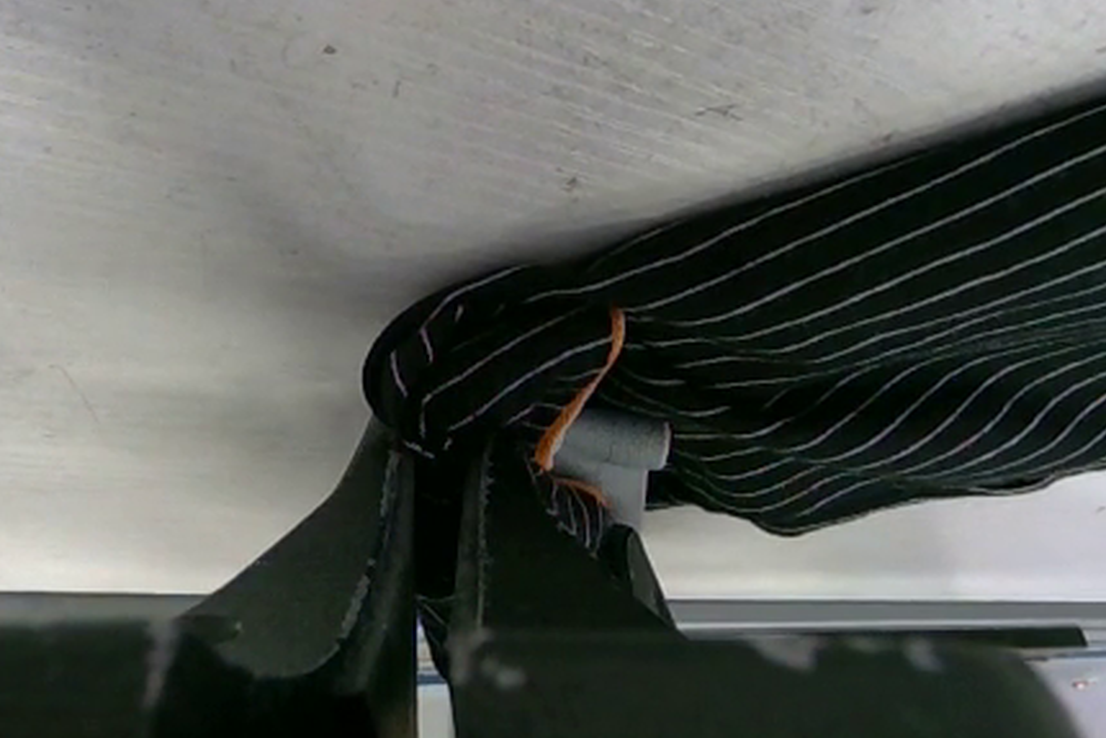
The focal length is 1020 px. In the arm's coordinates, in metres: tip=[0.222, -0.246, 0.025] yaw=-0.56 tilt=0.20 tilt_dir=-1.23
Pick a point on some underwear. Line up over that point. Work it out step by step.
Underwear: at (911, 327)
Where the gripper would land: (447, 344)
Error right in the image ≈ 0.066 m
Error up in the image ≈ 0.010 m
Image right, in the arm's axes = (cos(yaw), sin(yaw)) = (cos(-0.56), sin(-0.56)) = (0.847, -0.531)
Image up, in the arm's axes = (-sin(yaw), cos(yaw)) = (0.531, 0.847)
Move = error right × image right + error up × image up = 0.066 × (0.847, -0.531) + 0.010 × (0.531, 0.847) = (0.061, -0.027) m
Goal = tip + move = (0.222, -0.246) + (0.061, -0.027) = (0.283, -0.273) m
Distance to move = √(0.061² + (-0.027)²) = 0.067 m
Lined up already (within 0.02 m)? 0.067 ≥ 0.02, so no
